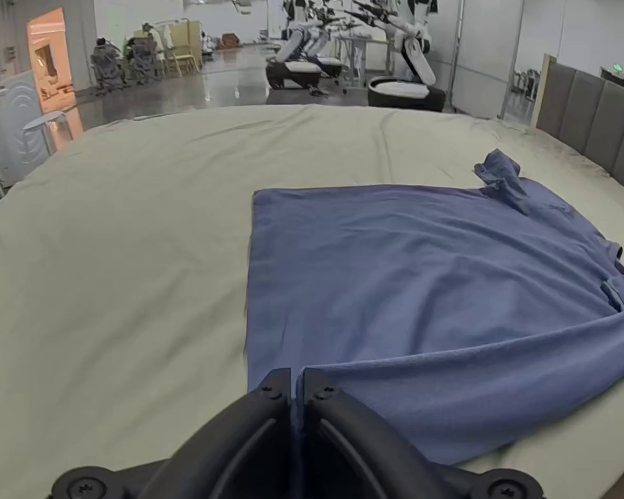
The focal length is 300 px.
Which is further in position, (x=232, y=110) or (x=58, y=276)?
(x=232, y=110)

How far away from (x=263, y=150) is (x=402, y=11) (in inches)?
101.27

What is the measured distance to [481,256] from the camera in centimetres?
35.7

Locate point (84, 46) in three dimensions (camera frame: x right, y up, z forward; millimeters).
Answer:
(-5039, 4539, 4248)

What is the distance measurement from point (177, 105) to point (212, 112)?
312.2cm

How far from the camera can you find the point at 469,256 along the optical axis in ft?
1.163

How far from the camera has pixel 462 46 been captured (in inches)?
104.63

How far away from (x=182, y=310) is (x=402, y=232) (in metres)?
0.288

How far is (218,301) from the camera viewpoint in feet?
0.956

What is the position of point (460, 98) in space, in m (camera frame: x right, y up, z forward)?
(1.803, 1.798, 2.992)

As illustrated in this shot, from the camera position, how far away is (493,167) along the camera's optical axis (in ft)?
1.793

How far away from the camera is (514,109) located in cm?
226.3

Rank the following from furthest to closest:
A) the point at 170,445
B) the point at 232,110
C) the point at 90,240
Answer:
the point at 232,110
the point at 90,240
the point at 170,445

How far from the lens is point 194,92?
3932mm

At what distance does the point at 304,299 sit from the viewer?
29.6 cm

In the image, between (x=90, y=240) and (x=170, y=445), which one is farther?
(x=90, y=240)

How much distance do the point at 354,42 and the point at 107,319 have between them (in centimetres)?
451.3

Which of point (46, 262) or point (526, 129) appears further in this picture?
point (526, 129)

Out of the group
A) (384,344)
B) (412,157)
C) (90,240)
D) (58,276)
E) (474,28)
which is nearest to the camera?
(384,344)

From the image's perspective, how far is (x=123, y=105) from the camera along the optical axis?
369.8cm

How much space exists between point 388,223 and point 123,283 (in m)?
0.350

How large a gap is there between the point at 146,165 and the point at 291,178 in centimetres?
33.0

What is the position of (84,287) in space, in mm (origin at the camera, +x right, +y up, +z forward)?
(-278, -48, 293)
